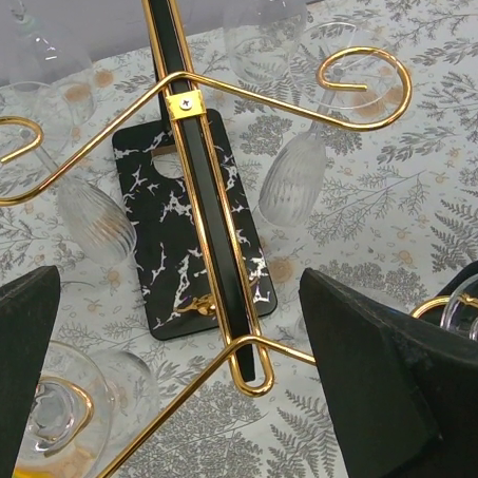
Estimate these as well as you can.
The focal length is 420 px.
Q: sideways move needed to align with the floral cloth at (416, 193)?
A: right by 27.5 centimetres
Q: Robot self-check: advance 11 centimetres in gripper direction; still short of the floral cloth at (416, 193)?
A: yes
